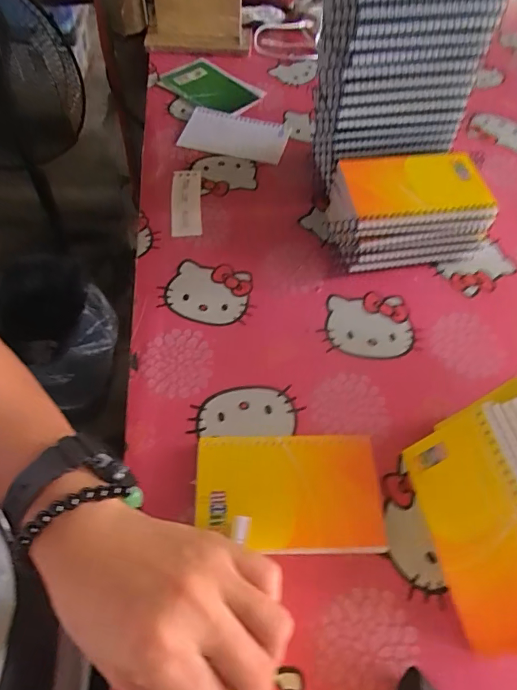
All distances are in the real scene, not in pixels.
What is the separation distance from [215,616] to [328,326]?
27.2cm

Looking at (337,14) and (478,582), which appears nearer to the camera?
(478,582)

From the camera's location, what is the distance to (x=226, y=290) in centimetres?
42.7

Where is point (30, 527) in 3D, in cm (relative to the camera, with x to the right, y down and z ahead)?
(-11.0, 8.8, 21.5)

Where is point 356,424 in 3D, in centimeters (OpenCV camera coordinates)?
(7.9, 6.4, 35.9)

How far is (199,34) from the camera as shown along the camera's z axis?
26.57 inches

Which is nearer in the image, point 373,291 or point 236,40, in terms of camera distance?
point 373,291

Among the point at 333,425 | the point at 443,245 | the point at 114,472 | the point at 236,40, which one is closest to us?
the point at 114,472

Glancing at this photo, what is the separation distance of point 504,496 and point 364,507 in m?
0.091

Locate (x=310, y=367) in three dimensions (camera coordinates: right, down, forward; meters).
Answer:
(0.044, 0.019, 0.382)

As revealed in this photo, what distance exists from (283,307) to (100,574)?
0.916 feet

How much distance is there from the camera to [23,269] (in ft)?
3.379

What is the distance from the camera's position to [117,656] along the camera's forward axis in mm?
177

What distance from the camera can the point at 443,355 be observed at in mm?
395

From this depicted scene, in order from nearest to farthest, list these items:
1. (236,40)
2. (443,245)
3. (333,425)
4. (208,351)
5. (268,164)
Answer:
1. (333,425)
2. (208,351)
3. (443,245)
4. (268,164)
5. (236,40)

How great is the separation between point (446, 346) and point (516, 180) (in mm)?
274

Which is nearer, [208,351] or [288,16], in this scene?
[208,351]

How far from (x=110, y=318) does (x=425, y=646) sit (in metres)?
0.947

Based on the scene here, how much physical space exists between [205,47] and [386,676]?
80.1 centimetres

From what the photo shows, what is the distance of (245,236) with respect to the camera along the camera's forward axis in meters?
0.473

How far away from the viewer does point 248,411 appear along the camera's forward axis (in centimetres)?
36.1

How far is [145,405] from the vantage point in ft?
1.194

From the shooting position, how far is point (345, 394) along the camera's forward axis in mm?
373
